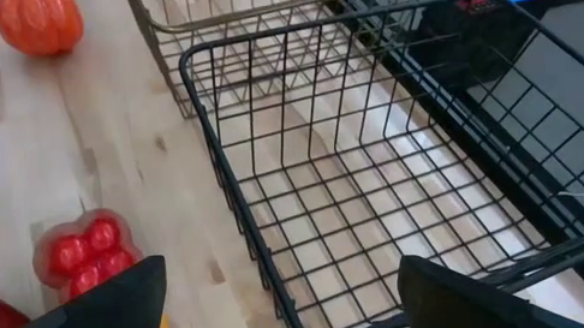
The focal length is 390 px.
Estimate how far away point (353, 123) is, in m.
0.405
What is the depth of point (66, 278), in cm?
23.5
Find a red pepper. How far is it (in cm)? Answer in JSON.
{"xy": [87, 250], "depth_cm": 23.4}
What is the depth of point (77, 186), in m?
0.345
